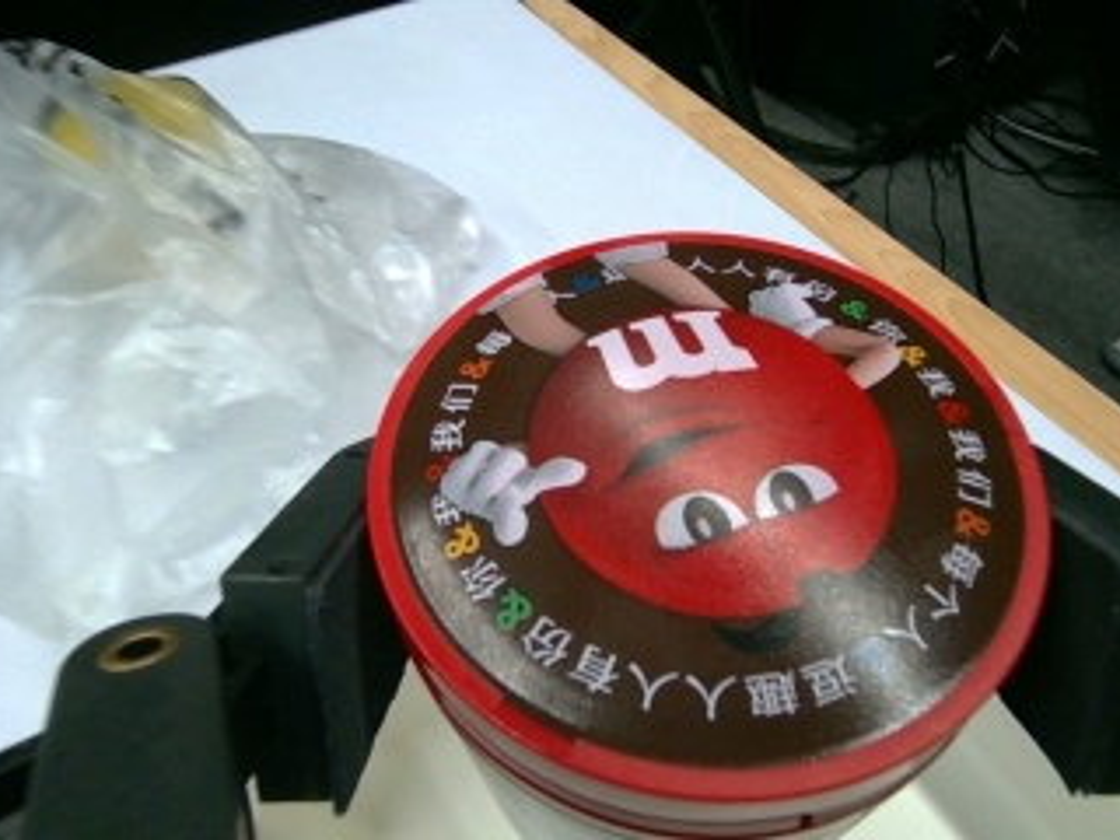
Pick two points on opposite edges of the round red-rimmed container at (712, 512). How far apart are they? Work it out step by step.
Physical size ≈ 6.0 cm
Edges: (372, 535), (1048, 535)
Apparent size = 1048 - 372 = 676 px
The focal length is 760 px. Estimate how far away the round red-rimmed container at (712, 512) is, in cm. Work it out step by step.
Distance = focal length × physical size / apparent size = 760 × 6.0 / 676 = 6.7 cm
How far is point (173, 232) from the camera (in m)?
0.26
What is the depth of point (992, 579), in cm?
6.4
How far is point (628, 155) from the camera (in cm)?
42.9
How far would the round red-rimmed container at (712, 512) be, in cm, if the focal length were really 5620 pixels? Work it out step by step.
Distance = focal length × physical size / apparent size = 5620 × 6.0 / 676 = 49.9 cm
